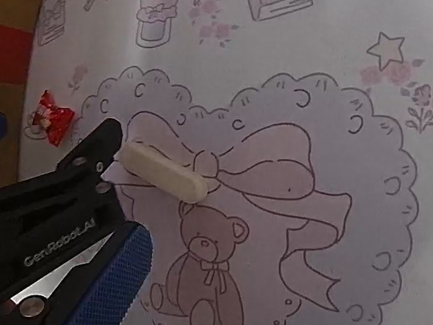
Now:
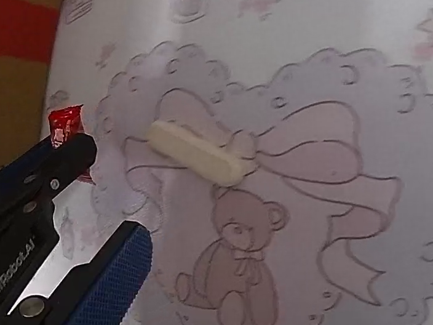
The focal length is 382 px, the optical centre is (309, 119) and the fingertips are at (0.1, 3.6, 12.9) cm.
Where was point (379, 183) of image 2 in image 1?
[331, 198]
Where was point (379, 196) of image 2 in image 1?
[332, 210]
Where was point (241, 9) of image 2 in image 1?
[202, 35]
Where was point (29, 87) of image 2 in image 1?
[7, 109]
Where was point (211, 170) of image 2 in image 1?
[178, 188]
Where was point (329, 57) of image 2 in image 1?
[284, 81]
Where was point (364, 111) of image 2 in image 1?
[316, 132]
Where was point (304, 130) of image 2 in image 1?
[262, 150]
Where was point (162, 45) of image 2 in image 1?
[129, 70]
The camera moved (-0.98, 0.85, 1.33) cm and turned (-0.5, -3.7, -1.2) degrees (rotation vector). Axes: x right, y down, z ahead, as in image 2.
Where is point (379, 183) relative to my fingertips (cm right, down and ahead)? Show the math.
Same point in image 1: (331, 198)
Lens distortion: small
Without the rotation = (331, 198) rotated by (0.5, 3.7, 1.2) degrees = (354, 196)
Parallax in x = 354 − 379 = -25 px
Pixels from centre = 354 − 309 = 45 px
Depth = (focal length × move right − pixels from centre × move ahead) / parallax = (382 × (-0.98) − 45 × 1.33) / (-25) = (-374.36 − 59.85) / (-25) = -434.21 / (-25) = 17.4 cm
Right of the camera = (x − centre x) × depth / focal length = (379 − 309) × 17.4 / 382 = 3.2 cm
Down from the camera = (y − centre y) × depth / focal length = (183 − 119) × 17.4 / 382 = 2.9 cm
From the fingertips = (right, down, depth) − fingertips = (3.2, 2.9, 17.4) − (0.1, 3.6, 12.9) = (3.1, -0.7, 4.5) cm
If I closed now, would that point be between the fingertips? no
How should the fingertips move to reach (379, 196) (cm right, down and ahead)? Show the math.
Same point in image 1: (332, 210)
Lens distortion: small
Without the rotation = (332, 210) rotated by (0.5, 3.7, 1.2) degrees = (355, 208)
Parallax in x = 355 − 379 = -24 px
Pixels from centre = 355 − 309 = 46 px
Depth = (focal length × move right − pixels from centre × move ahead) / parallax = (382 × (-0.98) − 46 × 1.33) / (-24) = (-374.36 − 61.18) / (-24) = -435.54 / (-24) = 18.1 cm
Right of the camera = (x − centre x) × depth / focal length = (379 − 309) × 18.1 / 382 = 3.3 cm
Down from the camera = (y − centre y) × depth / focal length = (196 − 119) × 18.1 / 382 = 3.6 cm
From the fingertips = (right, down, depth) − fingertips = (3.3, 3.6, 18.1) − (0.1, 3.6, 12.9) = (3.2, 0.0, 5.2) cm
If I closed now, would that point be between the fingertips? no
